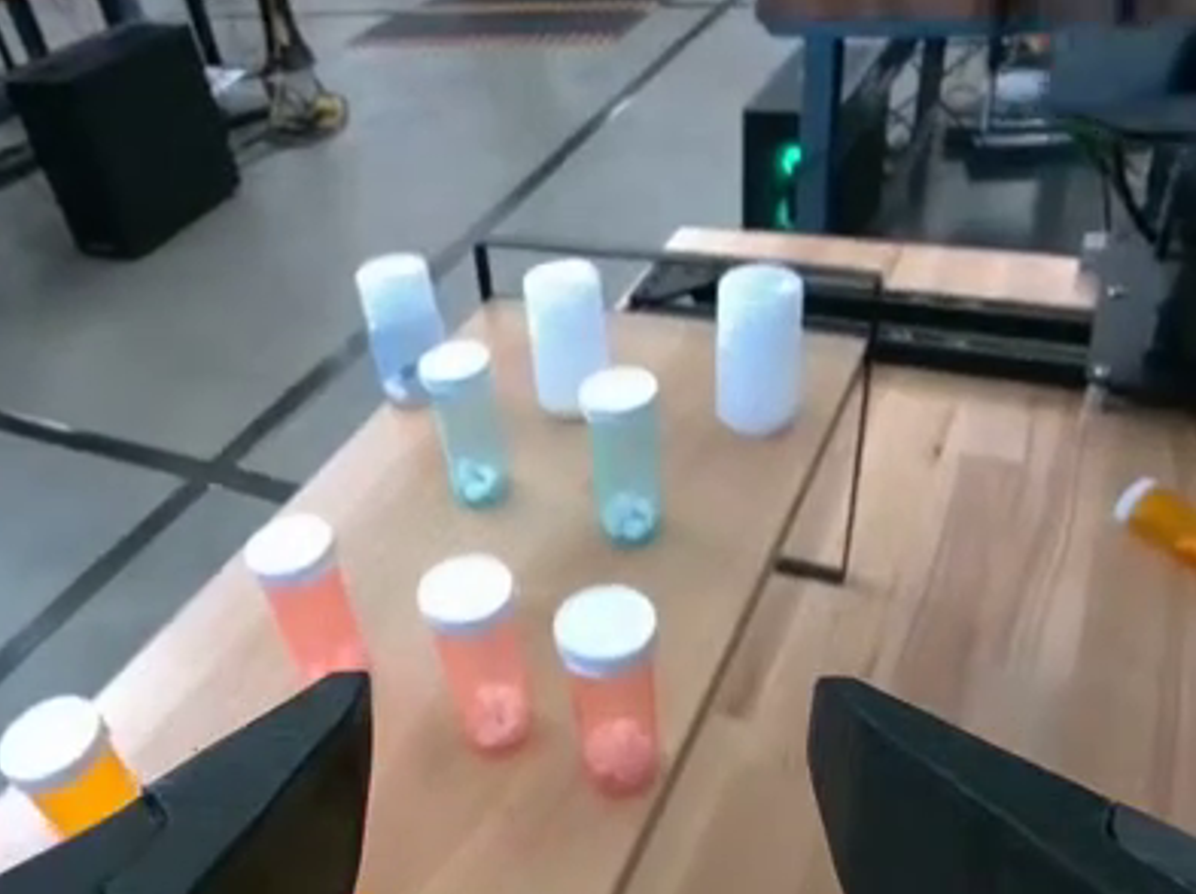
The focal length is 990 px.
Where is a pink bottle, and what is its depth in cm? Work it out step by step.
Pixel: (470, 579)
Endpoints: (441, 660), (522, 648)
Size in pixels = √((522 − 441)² + (660 − 648)²) = 82 px
Real size ≈ 2.3 cm
Depth = focal length × real size / size in pixels = 990 × 2.3 / 82 = 27.8 cm
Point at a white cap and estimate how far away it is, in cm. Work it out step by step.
Pixel: (607, 618)
Endpoints: (555, 630), (652, 630)
Size in pixels = 652 − 555 = 97 px
Real size ≈ 2.5 cm
Depth = focal length × real size / size in pixels = 990 × 2.5 / 97 = 25.5 cm
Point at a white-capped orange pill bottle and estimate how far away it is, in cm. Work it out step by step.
Pixel: (293, 545)
Endpoints: (273, 606), (346, 586)
Size in pixels = √((346 − 273)² + (606 − 586)²) = 76 px
Real size ≈ 2.3 cm
Depth = focal length × real size / size in pixels = 990 × 2.3 / 76 = 30.0 cm
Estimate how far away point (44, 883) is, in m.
0.061
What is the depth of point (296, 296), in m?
2.902
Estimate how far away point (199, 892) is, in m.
0.060
